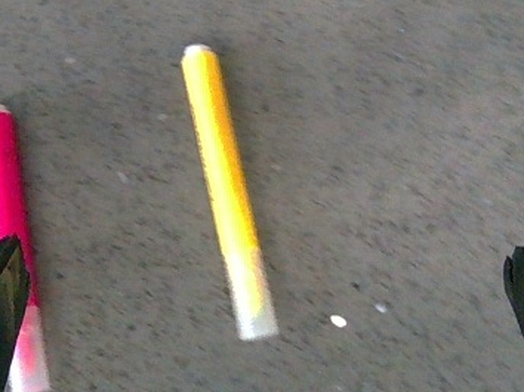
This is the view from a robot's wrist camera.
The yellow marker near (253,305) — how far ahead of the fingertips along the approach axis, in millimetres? Approximately 99 millimetres
